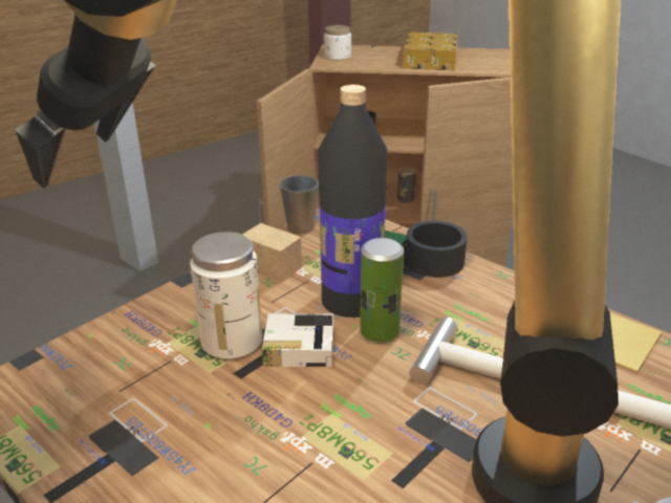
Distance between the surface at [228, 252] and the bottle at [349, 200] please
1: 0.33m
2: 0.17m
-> 2
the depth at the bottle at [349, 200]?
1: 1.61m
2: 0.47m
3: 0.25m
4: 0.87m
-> 4
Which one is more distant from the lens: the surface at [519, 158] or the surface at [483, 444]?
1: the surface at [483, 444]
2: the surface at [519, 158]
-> 1
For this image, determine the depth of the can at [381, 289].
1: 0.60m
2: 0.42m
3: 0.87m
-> 3
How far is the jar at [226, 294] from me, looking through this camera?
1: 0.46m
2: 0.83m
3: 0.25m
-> 2
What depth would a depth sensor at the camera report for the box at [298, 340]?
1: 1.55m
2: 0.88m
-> 2
